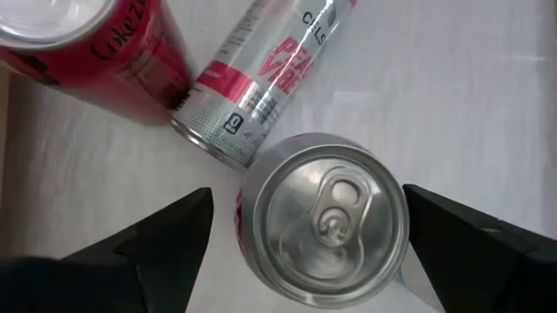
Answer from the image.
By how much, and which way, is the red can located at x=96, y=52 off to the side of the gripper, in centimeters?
left 7.3
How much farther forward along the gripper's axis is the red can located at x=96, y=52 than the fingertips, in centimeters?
0.7
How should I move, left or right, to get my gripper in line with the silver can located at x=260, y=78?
left
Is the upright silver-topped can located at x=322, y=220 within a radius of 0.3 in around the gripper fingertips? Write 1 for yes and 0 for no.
0
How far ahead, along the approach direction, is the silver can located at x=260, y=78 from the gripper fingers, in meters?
0.072
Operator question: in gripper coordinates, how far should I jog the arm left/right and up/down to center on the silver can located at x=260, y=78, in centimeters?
left 2.0, then up 4.0
